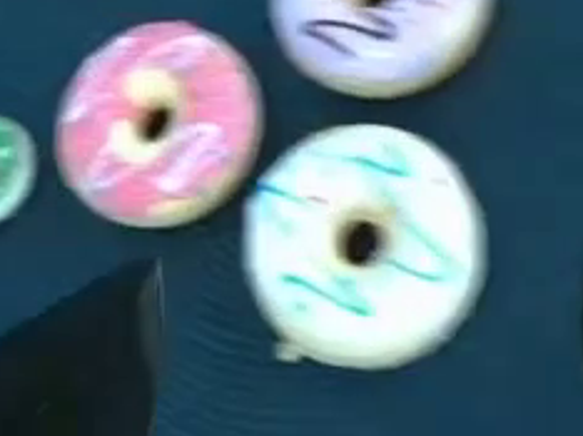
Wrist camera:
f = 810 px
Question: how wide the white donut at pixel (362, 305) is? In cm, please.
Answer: 8.1 cm.

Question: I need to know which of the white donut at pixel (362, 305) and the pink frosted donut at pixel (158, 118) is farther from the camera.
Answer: The pink frosted donut.

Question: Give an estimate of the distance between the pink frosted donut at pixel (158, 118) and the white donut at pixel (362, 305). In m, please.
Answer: 0.116 m.

